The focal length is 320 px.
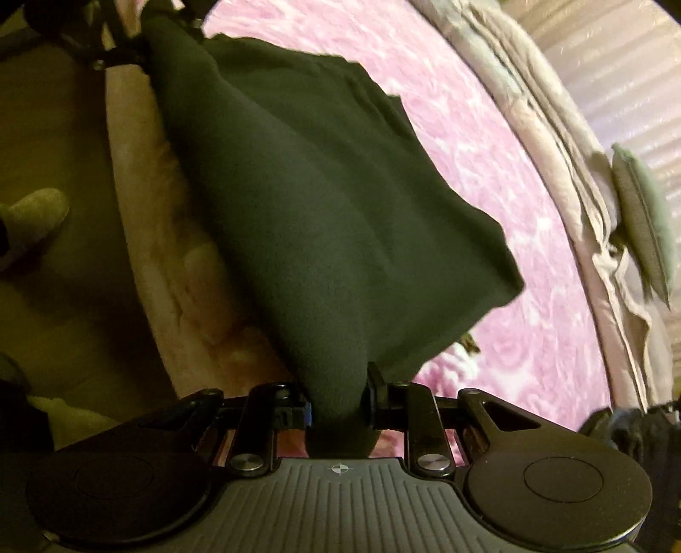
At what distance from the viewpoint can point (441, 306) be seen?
182 millimetres

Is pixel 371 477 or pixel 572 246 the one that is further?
pixel 572 246

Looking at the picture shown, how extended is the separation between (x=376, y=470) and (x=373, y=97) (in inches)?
10.63

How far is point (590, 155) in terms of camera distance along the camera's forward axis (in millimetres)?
494

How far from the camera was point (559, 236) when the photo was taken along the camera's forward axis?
525mm

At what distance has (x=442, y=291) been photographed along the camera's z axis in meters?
0.185

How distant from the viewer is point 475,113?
47.6 cm

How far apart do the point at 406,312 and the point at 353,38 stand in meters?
0.405

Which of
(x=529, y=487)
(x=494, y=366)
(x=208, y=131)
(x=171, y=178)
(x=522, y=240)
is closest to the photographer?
(x=529, y=487)

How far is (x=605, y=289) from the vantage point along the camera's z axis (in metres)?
0.514

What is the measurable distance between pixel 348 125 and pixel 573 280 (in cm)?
55.7

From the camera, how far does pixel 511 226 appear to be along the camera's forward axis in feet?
1.313

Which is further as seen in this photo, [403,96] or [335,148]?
[403,96]

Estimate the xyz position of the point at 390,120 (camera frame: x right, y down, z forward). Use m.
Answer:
(0.041, -0.148, 0.236)

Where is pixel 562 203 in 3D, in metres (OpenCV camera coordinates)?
(0.474, -0.198, 0.543)

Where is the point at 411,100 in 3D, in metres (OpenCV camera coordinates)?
(0.091, -0.258, 0.355)

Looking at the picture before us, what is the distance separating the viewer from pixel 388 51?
0.378 m

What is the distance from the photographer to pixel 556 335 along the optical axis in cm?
39.7

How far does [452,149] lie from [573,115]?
0.455 metres

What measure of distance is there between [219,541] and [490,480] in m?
0.050

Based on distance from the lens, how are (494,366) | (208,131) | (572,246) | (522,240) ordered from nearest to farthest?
(208,131) < (494,366) < (522,240) < (572,246)

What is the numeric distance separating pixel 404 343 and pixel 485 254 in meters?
0.091
